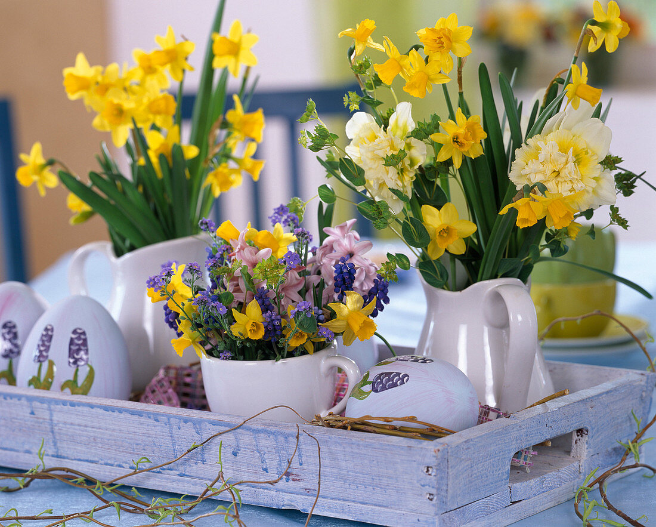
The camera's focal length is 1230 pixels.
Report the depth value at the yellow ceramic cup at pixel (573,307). Approximately 122.7 cm
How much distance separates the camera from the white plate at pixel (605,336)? Approximately 125.1 cm
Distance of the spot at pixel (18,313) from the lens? Approximately 104.9 cm
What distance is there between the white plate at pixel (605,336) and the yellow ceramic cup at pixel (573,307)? Approximately 5.4 cm
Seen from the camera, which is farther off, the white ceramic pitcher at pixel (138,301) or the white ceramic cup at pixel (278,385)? The white ceramic pitcher
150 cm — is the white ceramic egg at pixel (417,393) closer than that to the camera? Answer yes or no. Yes
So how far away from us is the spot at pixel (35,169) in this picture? Approximately 113.0 cm
